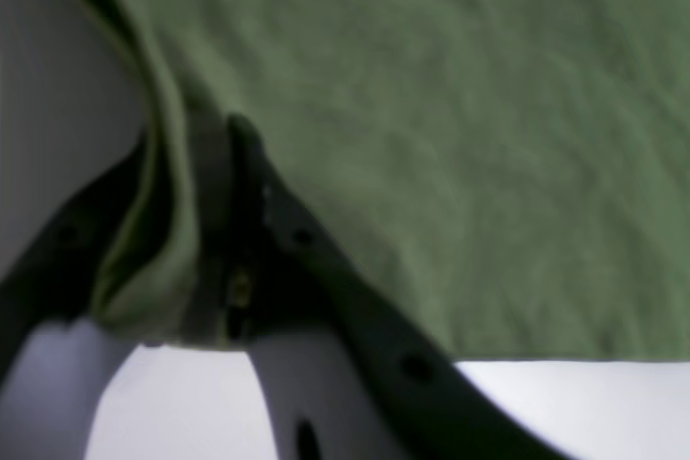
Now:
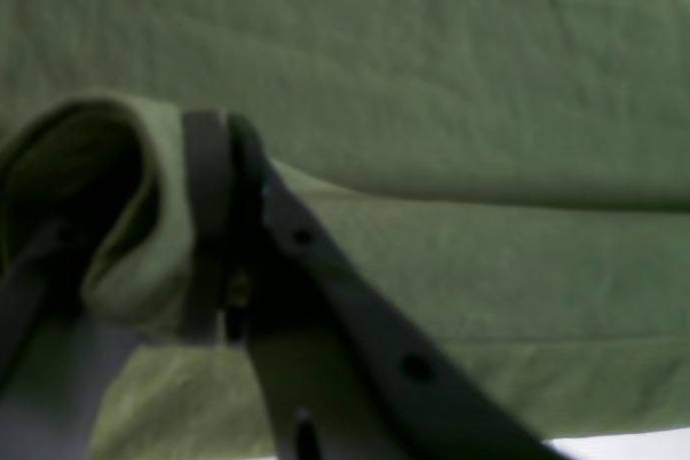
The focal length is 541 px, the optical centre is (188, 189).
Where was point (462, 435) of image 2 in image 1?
on the gripper
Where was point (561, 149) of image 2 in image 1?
out of view
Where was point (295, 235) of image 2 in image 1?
on the gripper
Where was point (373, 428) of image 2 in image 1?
on the gripper
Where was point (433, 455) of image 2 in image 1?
on the gripper
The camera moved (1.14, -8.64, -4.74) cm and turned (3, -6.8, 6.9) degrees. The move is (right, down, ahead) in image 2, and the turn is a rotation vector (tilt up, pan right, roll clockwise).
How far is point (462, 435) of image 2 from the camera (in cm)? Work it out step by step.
In image 1: it moves with the camera, so can't triangulate
Depth by eye ~ 5.6 cm
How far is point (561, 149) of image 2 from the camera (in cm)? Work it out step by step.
In image 1: out of view, so can't triangulate
Depth by eye ~ 22.4 cm
